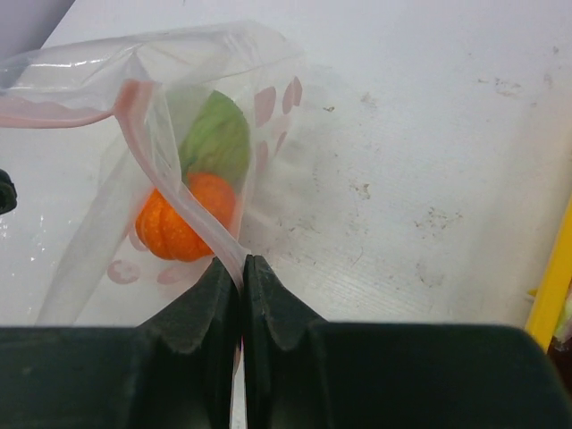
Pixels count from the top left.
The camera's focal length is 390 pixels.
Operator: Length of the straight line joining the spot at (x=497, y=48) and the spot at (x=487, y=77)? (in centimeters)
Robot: 3.4 cm
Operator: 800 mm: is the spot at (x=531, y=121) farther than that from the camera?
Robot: No
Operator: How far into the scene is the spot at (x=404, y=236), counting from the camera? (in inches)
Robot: 13.5 in
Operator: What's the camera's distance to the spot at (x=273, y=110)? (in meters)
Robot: 0.413 m
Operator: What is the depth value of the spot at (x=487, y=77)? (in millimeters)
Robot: 379 mm
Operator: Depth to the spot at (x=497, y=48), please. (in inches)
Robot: 15.3 in
